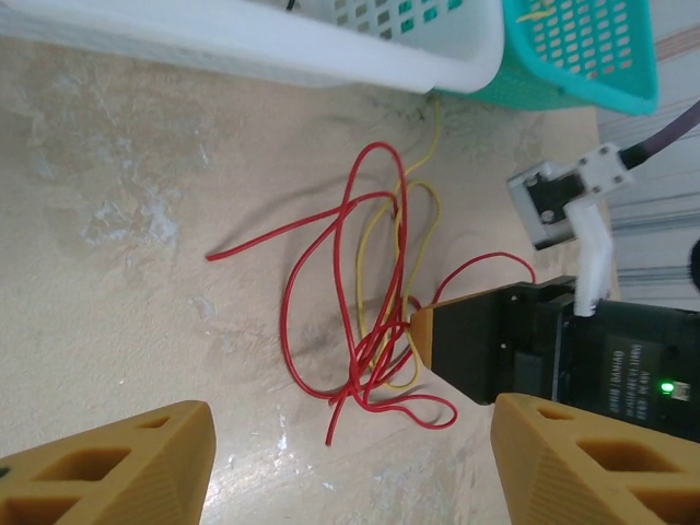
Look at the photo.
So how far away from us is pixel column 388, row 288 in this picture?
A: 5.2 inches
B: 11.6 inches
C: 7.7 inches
B
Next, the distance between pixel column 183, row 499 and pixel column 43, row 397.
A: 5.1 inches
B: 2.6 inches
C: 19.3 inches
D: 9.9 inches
A
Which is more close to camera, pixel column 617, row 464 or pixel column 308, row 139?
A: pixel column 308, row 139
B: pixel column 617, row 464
B
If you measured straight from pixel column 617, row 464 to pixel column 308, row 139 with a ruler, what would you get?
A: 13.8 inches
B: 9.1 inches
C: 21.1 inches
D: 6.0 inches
B
